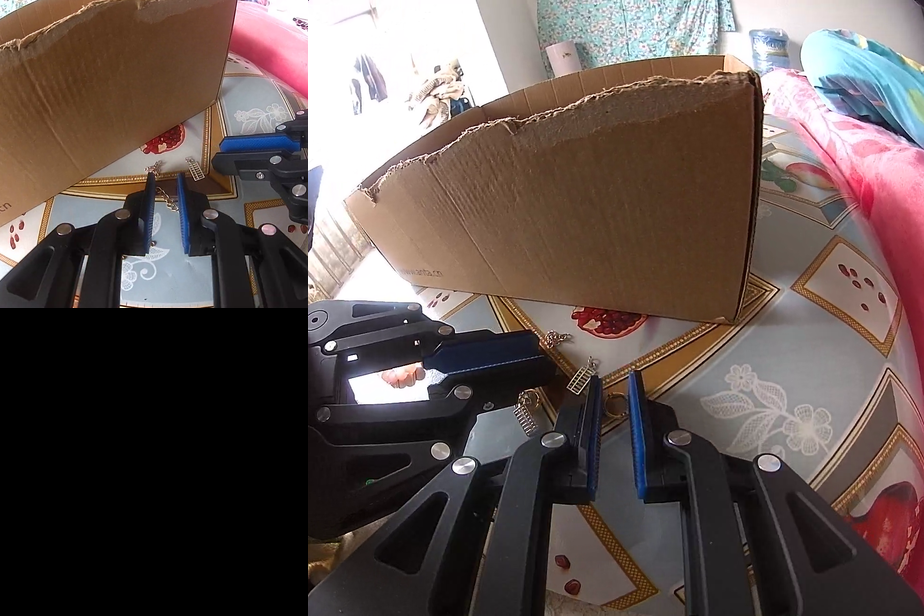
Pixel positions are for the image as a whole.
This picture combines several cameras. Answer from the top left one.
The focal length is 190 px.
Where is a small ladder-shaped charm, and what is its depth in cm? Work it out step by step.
Pixel: (194, 172)
Endpoints: (188, 157), (200, 180)
Size in pixels = √((200 - 188)² + (180 - 157)²) = 26 px
Physical size ≈ 2.0 cm
Depth = focal length · physical size / size in pixels = 190 · 2.0 / 26 = 14.6 cm
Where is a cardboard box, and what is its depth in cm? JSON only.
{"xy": [73, 106], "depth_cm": 8.7}
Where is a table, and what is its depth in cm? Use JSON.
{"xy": [258, 108], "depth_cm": 17.4}
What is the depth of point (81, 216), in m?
0.113
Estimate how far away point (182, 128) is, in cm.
16.4
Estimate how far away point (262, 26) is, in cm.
27.2
